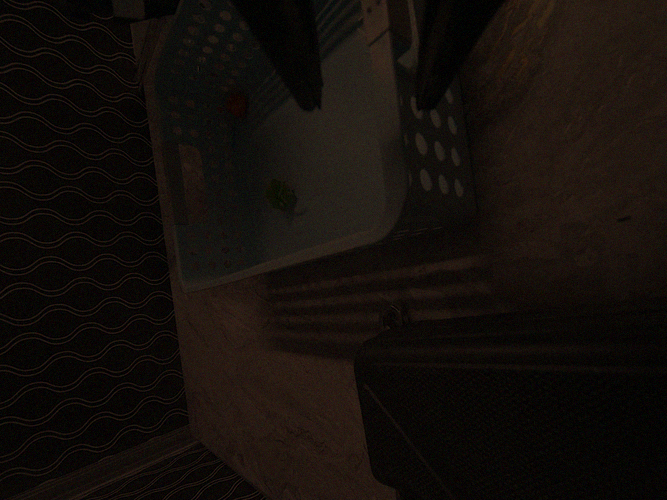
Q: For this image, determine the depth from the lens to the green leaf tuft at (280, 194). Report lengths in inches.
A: About 12.5 inches.
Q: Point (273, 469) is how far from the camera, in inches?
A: About 15.9 inches.
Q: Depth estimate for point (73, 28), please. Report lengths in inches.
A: About 28.1 inches.
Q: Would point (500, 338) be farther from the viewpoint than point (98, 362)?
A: No.
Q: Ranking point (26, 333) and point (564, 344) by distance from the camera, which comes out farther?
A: Point (26, 333).
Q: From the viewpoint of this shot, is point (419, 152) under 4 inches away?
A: No.
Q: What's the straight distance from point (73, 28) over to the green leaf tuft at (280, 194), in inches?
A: About 28.4 inches.
